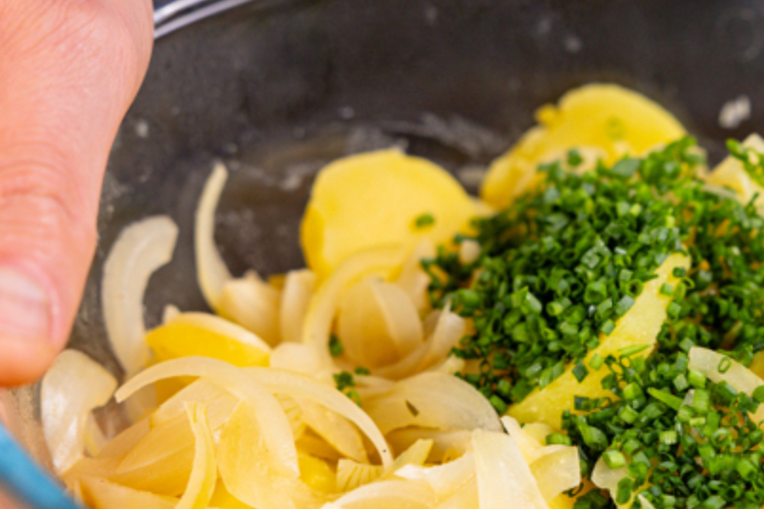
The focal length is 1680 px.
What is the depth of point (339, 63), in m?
0.329
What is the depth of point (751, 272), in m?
0.275
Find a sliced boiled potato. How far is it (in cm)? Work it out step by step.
Pixel: (584, 131)
Edges: (483, 179), (658, 107)
Size in pixels = sqrt((658 - 483)**2 + (179 - 107)**2) = 189 px
True size ~ 3.7 cm
Distance from the camera = focal length * true size / size in pixels = 1680 * 3.7 / 189 = 32.9 cm
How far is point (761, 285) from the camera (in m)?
0.272
